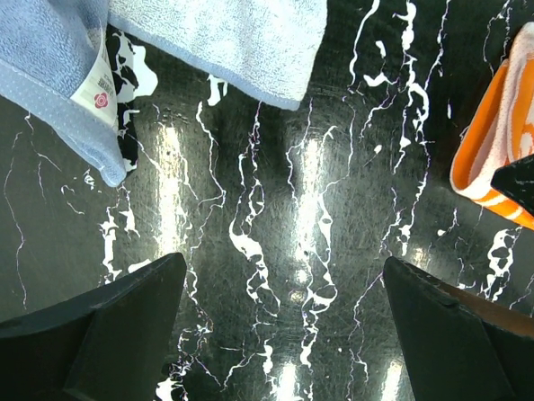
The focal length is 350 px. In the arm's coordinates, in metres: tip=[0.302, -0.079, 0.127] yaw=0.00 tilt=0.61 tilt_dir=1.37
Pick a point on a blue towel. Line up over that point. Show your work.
Blue towel: at (55, 74)
Where the gripper would land: (264, 202)
Error right in the image ≈ -0.110 m
Error up in the image ≈ 0.081 m
Image right, in the arm's axes = (cos(yaw), sin(yaw)) = (cos(0.00), sin(0.00)) = (1.000, 0.000)
Image up, in the arm's axes = (-sin(yaw), cos(yaw)) = (0.000, 1.000)
Move = error right × image right + error up × image up = -0.110 × (1.000, 0.000) + 0.081 × (0.000, 1.000) = (-0.110, 0.081) m
New position = tip + move = (0.302, -0.079) + (-0.110, 0.081) = (0.192, 0.002) m
Distance to move = √((-0.110)² + 0.081²) = 0.137 m
Lined up to begin with (within 0.02 m)? 0.137 ≥ 0.02, so no
